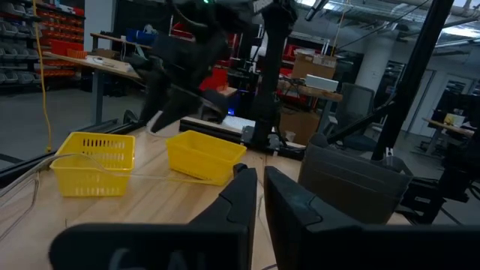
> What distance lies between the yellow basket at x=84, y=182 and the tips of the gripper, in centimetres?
36.1
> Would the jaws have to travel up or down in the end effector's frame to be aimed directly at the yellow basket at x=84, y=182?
down
